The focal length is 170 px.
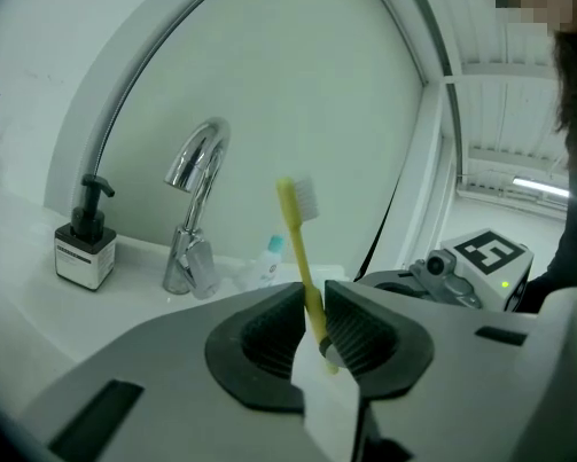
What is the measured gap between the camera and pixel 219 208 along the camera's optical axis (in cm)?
50.1

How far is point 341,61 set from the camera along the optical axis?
49.4cm

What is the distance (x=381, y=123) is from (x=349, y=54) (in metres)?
0.44

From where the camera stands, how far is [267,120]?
18.41 inches

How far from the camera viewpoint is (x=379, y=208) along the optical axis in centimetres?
109.9

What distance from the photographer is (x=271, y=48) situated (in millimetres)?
359

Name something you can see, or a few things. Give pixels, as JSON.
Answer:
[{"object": "toothbrush", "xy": [298, 244]}]

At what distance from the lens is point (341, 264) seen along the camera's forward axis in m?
1.07

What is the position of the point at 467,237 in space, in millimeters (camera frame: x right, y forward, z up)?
(185, 126, -16)

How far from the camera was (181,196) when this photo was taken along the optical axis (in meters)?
0.43

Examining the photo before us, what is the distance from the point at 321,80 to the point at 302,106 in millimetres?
153

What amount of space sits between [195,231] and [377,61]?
3.863 feet

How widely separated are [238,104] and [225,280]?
1.480 feet

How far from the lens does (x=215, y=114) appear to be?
1.257ft

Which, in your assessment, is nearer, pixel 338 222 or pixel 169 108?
pixel 169 108

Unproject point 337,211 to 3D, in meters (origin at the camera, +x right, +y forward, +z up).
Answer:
(0.248, 0.842, 0.096)

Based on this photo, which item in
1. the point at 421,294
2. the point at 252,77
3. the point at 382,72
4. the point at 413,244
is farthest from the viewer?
the point at 413,244

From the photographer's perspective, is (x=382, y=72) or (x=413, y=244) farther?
(x=413, y=244)
